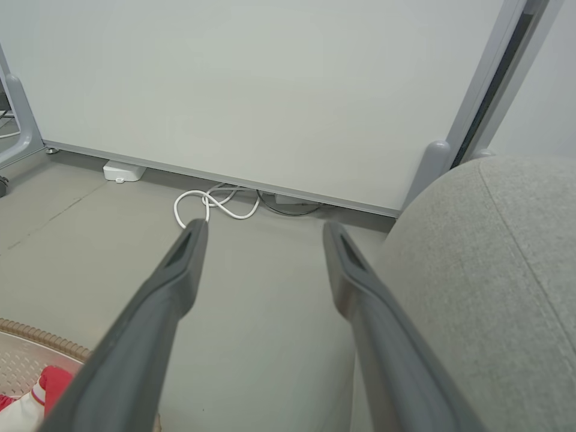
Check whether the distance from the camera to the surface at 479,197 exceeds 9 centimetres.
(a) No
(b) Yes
b
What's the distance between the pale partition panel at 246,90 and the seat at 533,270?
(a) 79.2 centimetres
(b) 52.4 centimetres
b
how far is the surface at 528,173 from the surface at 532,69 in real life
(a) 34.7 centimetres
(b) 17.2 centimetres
a
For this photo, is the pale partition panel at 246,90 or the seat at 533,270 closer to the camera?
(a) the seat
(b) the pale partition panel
a
